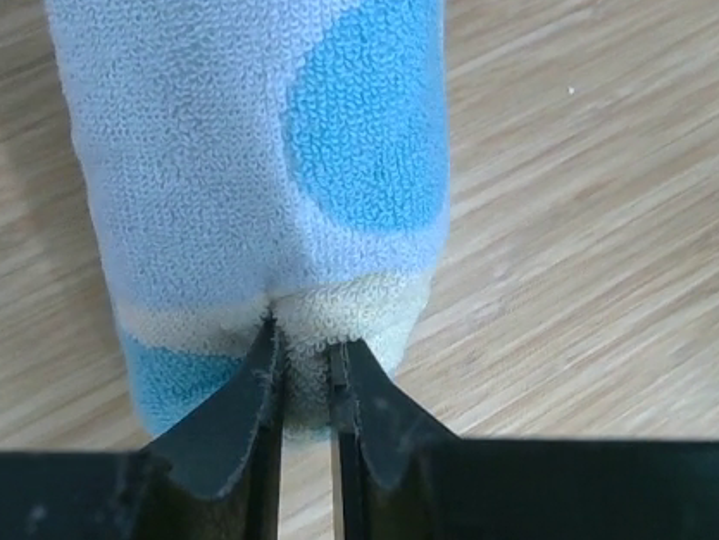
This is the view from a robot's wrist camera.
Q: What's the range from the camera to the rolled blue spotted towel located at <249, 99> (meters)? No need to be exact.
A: Roughly 0.11 m from the viewpoint.
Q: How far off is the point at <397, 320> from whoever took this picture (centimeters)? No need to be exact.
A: Depth: 14 cm.
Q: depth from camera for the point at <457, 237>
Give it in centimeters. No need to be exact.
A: Estimated at 20 cm.
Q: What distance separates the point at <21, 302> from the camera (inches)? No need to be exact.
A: Somewhere near 6 in.
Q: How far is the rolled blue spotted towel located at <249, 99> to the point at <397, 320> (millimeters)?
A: Looks like 53 mm.
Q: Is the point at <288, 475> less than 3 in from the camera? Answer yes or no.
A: no
